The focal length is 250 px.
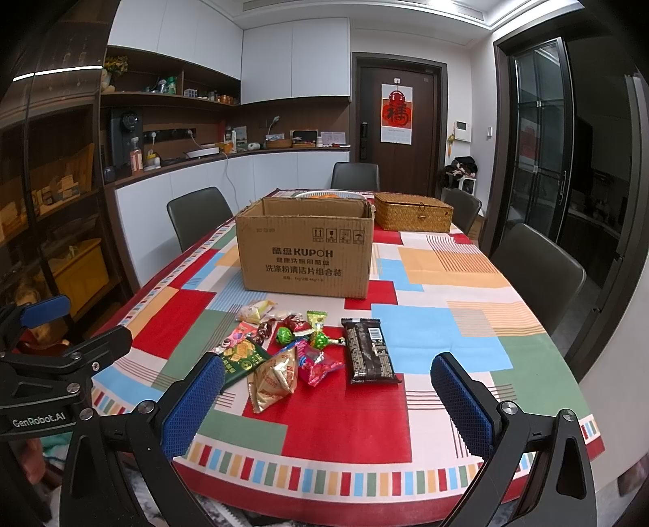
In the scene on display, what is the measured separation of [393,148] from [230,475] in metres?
2.808

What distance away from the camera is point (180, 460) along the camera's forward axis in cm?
18.2

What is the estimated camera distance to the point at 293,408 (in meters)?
0.261

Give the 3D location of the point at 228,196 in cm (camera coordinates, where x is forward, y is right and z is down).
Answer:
(175.5, -77.6, -64.2)

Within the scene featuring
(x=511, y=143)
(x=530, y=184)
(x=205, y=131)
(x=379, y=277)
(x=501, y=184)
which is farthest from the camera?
(x=205, y=131)

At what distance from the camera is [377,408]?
0.850 ft

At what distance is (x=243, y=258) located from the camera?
43.2 cm

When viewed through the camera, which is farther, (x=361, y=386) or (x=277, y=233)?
(x=277, y=233)

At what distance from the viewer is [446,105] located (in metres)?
1.869

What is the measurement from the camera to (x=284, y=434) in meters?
0.230

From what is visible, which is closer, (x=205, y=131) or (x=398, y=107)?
(x=205, y=131)

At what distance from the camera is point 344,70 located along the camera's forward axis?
5.244 feet

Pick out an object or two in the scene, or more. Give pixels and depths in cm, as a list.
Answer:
- open KUPOH cardboard box (306, 251): 41.1 cm
- long black biscuit pack (370, 350): 31.9 cm
- gold packet (272, 379): 25.7 cm
- pale bun pack (253, 311): 37.9 cm
- woven lidded basket (411, 213): 75.4 cm
- dark green cracker pack (240, 358): 30.7 cm

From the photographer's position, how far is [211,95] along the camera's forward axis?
1.691 m

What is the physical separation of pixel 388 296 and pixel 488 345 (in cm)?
20.6

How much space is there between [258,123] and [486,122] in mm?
2239

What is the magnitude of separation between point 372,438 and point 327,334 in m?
0.178

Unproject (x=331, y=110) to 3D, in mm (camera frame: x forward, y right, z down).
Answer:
(2055, 31, -1653)
